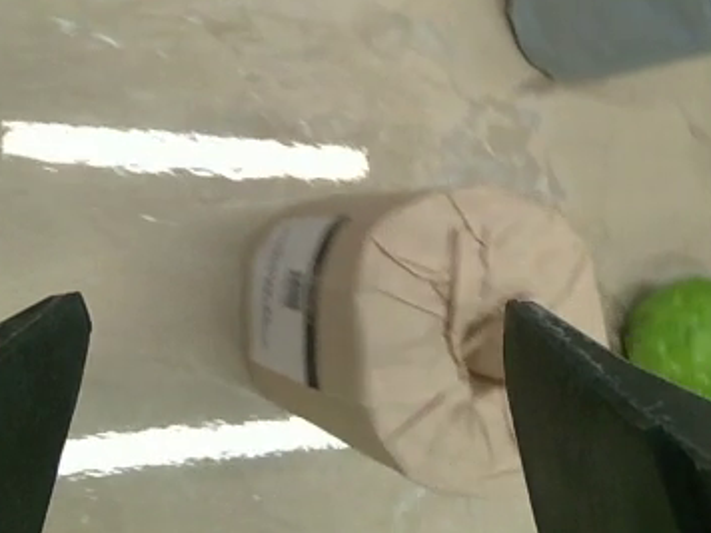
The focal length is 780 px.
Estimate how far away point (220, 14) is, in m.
0.340
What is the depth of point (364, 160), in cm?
37.1
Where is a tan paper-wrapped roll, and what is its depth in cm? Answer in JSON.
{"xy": [376, 298], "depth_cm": 24.3}
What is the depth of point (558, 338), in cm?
11.6
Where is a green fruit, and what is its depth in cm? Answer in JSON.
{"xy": [696, 332], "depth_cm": 40.0}
